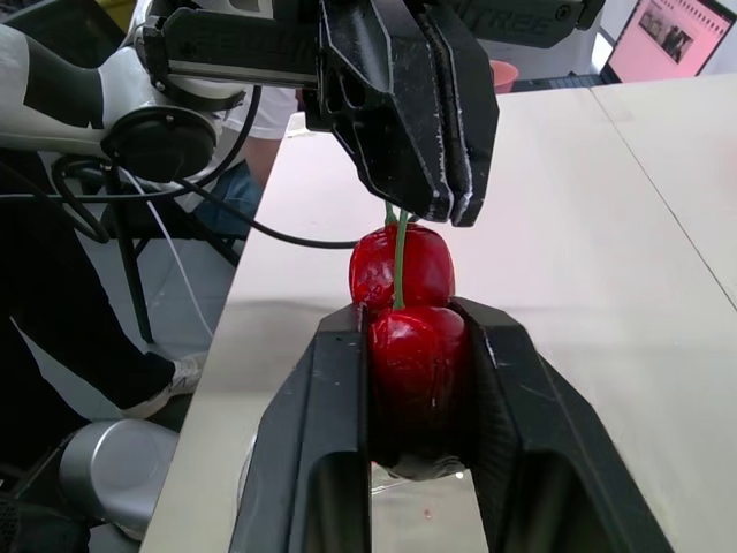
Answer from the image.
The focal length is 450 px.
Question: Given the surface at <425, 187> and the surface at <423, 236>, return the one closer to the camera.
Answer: the surface at <425, 187>

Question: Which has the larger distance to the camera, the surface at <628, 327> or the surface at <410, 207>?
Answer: the surface at <628, 327>

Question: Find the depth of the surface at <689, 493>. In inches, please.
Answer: 9.3 inches

